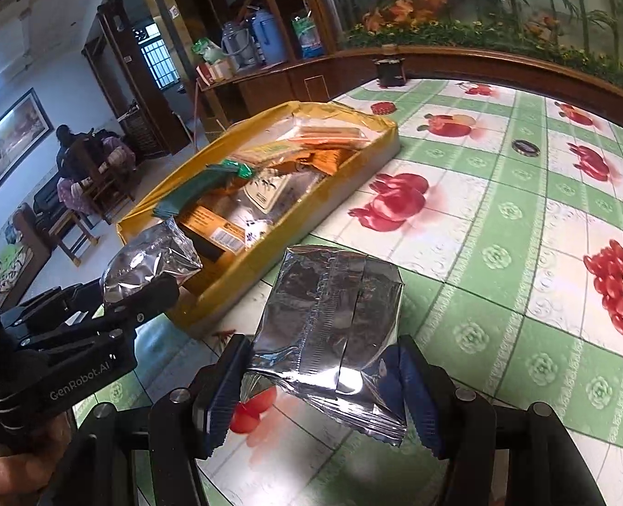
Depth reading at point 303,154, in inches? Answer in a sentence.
From the viewpoint of this photo, point 303,154 is 9.1 inches away.

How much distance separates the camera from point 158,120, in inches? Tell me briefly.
The picture puts point 158,120 at a depth of 117.6 inches.

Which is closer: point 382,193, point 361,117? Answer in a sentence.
Looking at point 382,193 and point 361,117, the camera sits closer to point 382,193.

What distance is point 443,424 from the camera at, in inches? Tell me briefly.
The depth of point 443,424 is 2.4 inches.

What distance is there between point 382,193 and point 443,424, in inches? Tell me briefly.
As the crow flies, point 382,193 to point 443,424 is 8.8 inches.

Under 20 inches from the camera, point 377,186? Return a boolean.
True

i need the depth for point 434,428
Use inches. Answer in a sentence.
Seen from the camera, point 434,428 lies at a depth of 2.5 inches.

